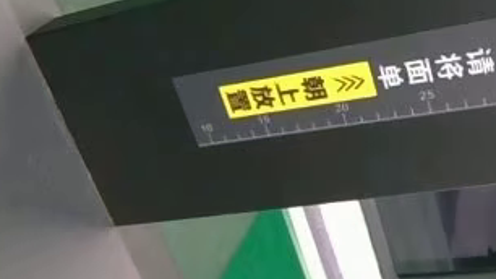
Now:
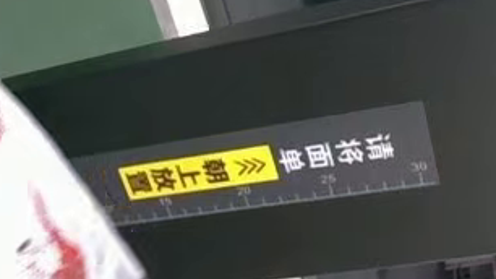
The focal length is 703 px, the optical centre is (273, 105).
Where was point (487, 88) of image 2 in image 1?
out of view
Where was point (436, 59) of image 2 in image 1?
out of view
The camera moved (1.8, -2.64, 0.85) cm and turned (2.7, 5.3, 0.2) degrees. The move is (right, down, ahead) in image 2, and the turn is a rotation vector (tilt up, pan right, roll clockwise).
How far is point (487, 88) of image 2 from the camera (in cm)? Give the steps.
In image 1: out of view, so can't triangulate
Depth by eye ≈ 33.4 cm
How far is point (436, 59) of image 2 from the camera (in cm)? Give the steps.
In image 1: out of view, so can't triangulate
Depth by eye ≈ 33.3 cm
